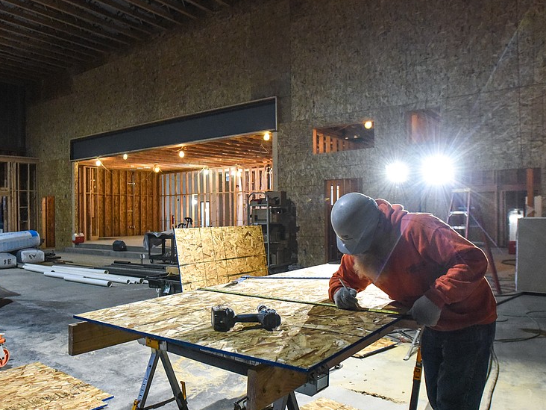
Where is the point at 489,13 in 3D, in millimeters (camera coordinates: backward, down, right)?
(-9784, -3910, 4404)

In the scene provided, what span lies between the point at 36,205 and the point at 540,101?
19685 millimetres

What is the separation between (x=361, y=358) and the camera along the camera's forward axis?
534cm

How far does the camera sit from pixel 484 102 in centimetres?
982

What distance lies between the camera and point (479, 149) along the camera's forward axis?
9.84m

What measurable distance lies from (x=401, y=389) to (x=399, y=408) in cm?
44

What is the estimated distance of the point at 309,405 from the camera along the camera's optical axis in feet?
13.0

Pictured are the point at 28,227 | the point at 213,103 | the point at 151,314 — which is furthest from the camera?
the point at 28,227

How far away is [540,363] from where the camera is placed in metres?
5.17

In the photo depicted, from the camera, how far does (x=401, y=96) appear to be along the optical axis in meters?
10.7

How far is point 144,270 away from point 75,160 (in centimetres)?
950

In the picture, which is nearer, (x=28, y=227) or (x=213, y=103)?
(x=213, y=103)

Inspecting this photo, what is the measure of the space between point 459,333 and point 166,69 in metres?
14.5

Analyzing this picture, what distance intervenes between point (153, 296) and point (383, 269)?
734 cm

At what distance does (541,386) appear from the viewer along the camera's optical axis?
14.7ft

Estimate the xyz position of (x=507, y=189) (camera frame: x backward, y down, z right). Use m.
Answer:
(-15.86, -0.50, 7.82)

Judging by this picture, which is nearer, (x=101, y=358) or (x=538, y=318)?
(x=101, y=358)

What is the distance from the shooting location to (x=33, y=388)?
423 cm

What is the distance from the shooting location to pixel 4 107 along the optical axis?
68.0ft

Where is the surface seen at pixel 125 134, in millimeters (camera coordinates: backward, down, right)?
(-16863, -2658, -5585)

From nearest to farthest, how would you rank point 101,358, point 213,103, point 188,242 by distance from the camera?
point 101,358 → point 188,242 → point 213,103

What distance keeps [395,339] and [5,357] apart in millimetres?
4868
